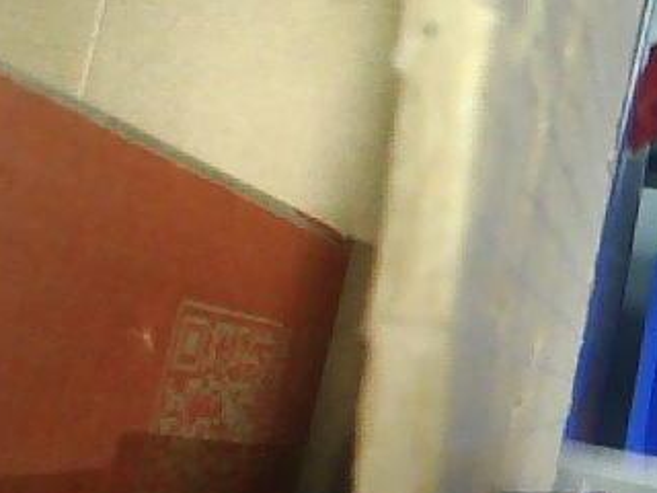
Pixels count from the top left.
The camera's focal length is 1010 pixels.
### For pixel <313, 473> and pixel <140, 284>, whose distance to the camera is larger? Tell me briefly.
It's pixel <313, 473>.

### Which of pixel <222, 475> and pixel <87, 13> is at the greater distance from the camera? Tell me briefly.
Pixel <87, 13>, it's more distant.

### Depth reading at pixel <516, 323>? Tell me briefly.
11.1 centimeters or so.

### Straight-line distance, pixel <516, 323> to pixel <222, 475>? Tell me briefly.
Straight line: 7.2 centimeters.

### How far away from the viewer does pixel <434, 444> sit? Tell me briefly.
7.6 centimeters.

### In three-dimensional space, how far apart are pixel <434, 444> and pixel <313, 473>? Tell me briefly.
roughly 14.9 centimeters

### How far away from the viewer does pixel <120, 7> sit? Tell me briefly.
Estimated at 30.8 centimeters.

